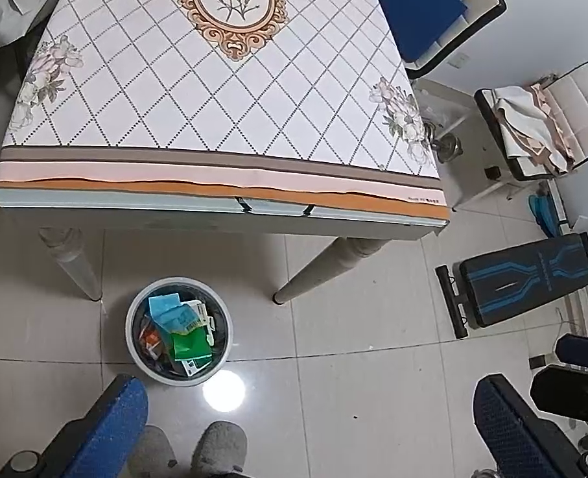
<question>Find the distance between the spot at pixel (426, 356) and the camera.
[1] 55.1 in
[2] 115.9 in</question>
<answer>1</answer>
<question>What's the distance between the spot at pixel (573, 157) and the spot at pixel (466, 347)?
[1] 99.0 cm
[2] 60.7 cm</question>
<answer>1</answer>
